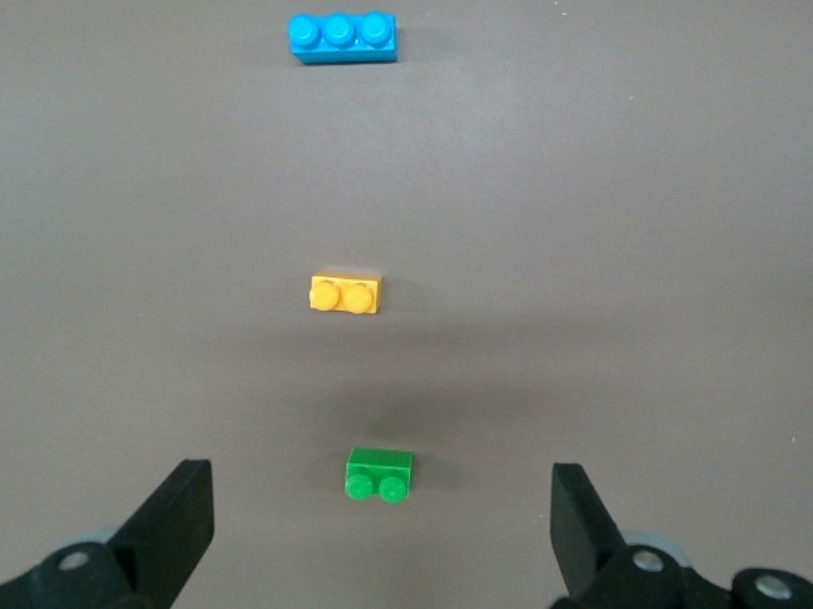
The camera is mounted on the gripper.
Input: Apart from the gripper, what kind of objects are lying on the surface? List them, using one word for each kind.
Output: Blocks
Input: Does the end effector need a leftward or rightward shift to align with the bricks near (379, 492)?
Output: left
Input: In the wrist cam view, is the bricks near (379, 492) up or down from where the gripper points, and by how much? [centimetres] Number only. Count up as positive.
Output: -19.5
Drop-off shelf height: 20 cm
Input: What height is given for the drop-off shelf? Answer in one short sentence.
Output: The drop-off shelf height is 20 cm.
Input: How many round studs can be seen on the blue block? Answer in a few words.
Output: Three studs.
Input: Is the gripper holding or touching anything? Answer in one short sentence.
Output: No, the gripper is open and isn't touching anything.
